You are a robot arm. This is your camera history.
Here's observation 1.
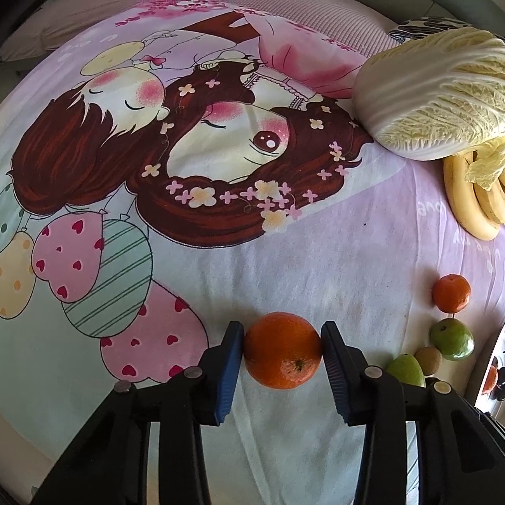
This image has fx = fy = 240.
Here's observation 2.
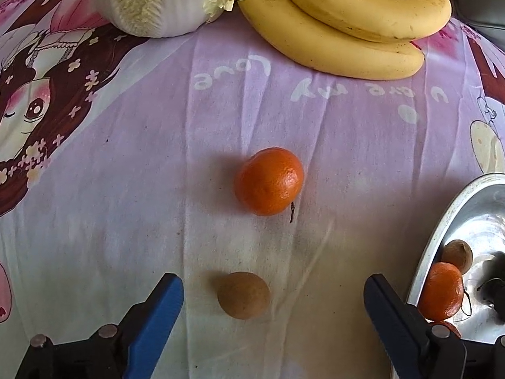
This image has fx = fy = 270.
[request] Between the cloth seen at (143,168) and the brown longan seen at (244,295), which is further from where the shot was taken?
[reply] Between the brown longan seen at (244,295) and the cloth seen at (143,168), the object deeper in the scene is the cloth.
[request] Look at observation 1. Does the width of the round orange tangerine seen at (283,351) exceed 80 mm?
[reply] no
